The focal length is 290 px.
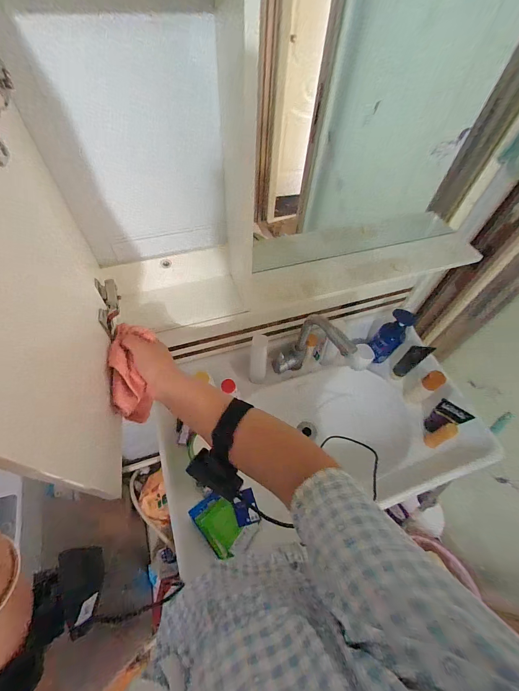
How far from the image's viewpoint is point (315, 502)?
27.4 cm

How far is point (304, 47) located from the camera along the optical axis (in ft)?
6.033

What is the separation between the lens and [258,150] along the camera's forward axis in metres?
2.136

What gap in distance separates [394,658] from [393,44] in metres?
1.364

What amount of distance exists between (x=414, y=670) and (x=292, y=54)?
8.691ft

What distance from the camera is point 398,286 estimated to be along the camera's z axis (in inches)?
33.01

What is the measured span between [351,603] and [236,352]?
0.578 m

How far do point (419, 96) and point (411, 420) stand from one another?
0.953 metres

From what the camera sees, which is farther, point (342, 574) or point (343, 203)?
point (343, 203)

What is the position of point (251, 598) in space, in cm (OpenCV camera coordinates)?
(-0.7, 22.9, 26.2)

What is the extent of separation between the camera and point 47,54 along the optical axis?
0.274 metres

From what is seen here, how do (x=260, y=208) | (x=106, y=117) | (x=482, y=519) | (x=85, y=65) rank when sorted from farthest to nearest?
1. (x=260, y=208)
2. (x=482, y=519)
3. (x=106, y=117)
4. (x=85, y=65)

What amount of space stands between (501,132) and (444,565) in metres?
1.373

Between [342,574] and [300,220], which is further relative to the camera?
[300,220]

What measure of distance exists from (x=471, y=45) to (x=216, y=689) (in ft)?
3.998

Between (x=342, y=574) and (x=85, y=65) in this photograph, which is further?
(x=85, y=65)

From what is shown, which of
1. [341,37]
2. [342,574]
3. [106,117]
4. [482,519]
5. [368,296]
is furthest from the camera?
[341,37]

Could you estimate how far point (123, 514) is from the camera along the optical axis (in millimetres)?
1087

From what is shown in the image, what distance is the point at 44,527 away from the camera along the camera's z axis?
59.7 centimetres

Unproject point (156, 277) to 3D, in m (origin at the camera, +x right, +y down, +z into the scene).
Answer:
(-0.177, -0.117, 0.500)

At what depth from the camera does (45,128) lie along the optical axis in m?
0.319

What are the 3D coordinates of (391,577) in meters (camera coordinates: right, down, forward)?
(0.090, 0.158, 0.197)

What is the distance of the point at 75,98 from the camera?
1.009 ft
